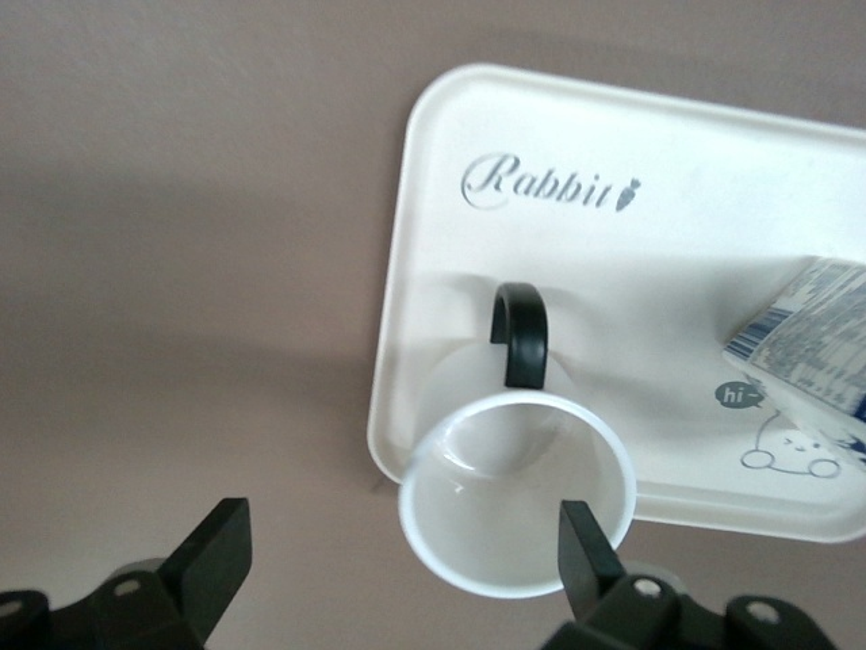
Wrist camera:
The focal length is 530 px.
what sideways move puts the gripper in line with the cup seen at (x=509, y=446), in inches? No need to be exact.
Right 2 in.
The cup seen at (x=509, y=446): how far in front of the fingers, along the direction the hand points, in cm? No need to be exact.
13 cm.
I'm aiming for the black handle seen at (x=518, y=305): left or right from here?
Right.
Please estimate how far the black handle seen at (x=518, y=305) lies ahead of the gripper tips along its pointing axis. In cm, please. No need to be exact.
5 cm.
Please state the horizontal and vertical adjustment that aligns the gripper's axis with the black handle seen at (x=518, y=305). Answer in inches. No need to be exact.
Right 2 in / up 3 in.
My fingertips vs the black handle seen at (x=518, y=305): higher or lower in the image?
Lower.
